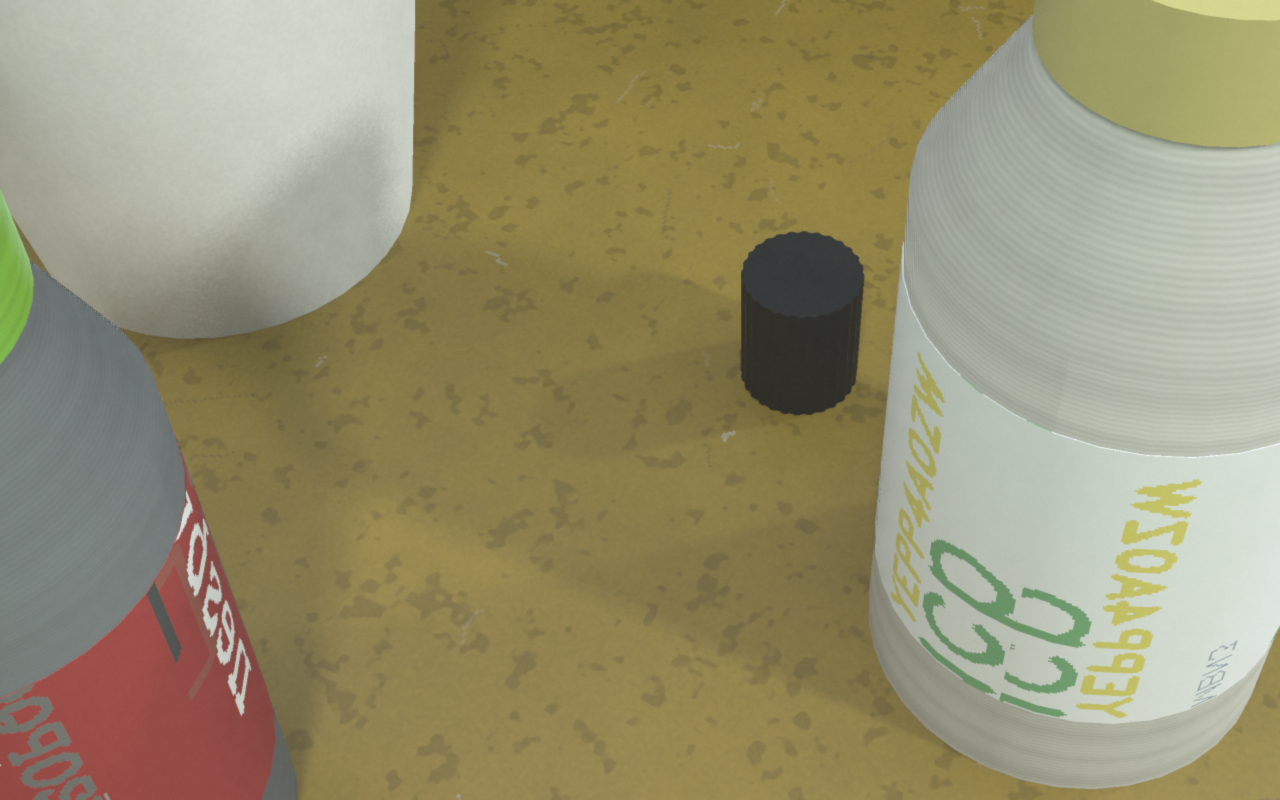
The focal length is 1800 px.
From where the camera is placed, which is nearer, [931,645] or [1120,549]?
[1120,549]

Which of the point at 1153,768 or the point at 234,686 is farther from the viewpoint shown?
the point at 1153,768

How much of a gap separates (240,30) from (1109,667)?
127 millimetres

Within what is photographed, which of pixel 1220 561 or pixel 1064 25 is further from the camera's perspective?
pixel 1220 561

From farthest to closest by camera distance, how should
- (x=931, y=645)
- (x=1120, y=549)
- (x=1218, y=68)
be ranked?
(x=931, y=645) → (x=1120, y=549) → (x=1218, y=68)

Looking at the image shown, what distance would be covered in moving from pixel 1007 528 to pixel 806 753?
49 millimetres

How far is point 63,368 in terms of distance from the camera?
15.3cm

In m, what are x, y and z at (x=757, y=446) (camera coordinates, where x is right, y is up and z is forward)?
(0.016, -0.006, 0.250)

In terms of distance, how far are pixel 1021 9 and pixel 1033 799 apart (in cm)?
15.3

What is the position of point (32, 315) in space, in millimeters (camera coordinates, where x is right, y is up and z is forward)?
(-51, 7, 151)

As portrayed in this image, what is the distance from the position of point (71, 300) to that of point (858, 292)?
0.371 feet

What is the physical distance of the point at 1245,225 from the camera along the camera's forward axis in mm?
154

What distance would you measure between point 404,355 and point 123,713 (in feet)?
0.336

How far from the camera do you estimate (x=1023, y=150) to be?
161 mm

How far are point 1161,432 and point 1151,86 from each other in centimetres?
3.3

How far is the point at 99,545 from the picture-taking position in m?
0.155

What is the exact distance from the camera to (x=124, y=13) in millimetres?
213

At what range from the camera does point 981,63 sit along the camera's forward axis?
303 millimetres

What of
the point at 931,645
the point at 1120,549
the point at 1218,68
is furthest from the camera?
the point at 931,645

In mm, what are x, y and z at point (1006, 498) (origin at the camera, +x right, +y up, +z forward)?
(37, -10, 180)

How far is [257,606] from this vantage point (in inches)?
9.27

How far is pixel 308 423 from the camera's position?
10.07 inches

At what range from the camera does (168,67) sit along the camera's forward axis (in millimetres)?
221
